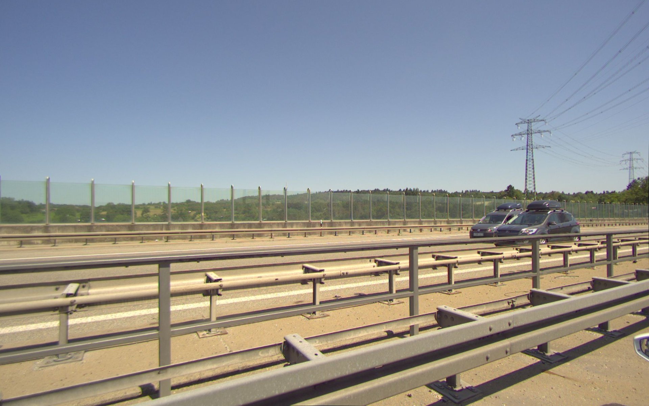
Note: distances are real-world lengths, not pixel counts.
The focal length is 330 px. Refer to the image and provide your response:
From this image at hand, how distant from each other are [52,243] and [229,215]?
9474 millimetres

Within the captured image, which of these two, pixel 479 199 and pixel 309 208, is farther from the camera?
pixel 479 199

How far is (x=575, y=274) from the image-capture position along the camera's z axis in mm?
7061

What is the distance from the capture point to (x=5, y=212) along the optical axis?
1725 cm

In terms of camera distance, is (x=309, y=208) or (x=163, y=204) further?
(x=309, y=208)

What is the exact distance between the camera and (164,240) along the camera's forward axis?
19.9 meters

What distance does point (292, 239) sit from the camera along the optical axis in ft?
71.6

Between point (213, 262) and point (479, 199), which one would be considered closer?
point (213, 262)

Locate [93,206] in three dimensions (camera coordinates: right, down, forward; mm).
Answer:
(-13474, 70, 19165)

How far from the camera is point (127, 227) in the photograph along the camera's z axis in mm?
19835

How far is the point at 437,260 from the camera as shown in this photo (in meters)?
5.52

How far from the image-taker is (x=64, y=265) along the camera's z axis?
1030cm

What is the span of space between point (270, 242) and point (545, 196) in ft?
136

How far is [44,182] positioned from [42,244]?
3438 millimetres

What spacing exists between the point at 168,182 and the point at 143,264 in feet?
40.2

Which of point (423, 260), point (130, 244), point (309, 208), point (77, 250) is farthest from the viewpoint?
point (309, 208)

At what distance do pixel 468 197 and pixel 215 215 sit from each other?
26999 millimetres

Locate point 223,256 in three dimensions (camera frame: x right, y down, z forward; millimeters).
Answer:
(-3758, 1789, 12139)

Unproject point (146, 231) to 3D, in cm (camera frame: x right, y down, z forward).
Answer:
(-1048, 147, 1937)

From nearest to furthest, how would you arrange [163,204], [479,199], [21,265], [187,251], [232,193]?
[21,265], [187,251], [163,204], [232,193], [479,199]

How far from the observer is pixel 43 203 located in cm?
1797

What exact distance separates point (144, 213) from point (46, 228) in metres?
4.69

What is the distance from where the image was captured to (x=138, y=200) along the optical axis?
800 inches
